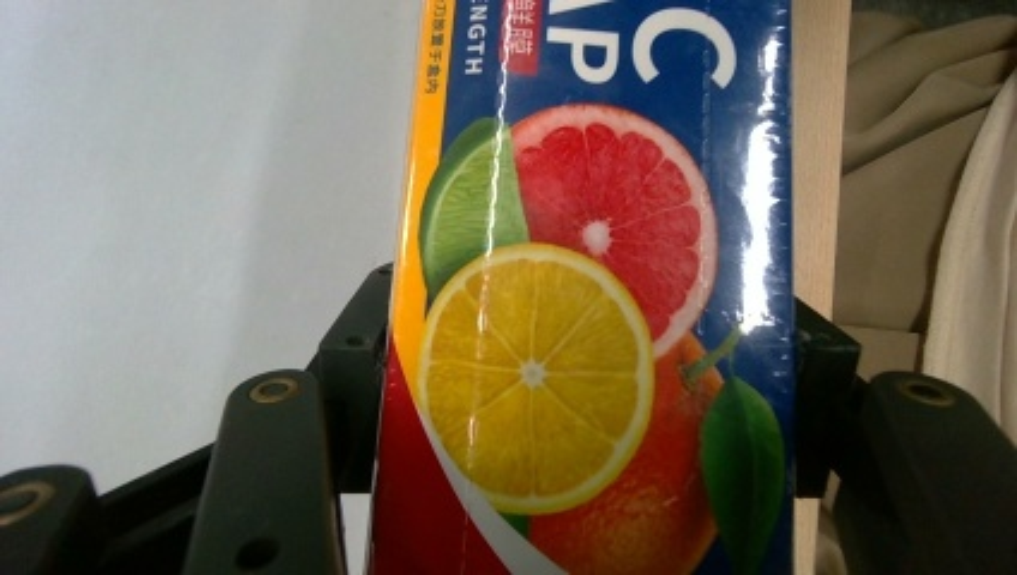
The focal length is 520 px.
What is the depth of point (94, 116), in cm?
16.6
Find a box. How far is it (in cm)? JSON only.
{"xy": [588, 449], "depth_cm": 6.8}
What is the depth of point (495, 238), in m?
0.07
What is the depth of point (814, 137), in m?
0.20
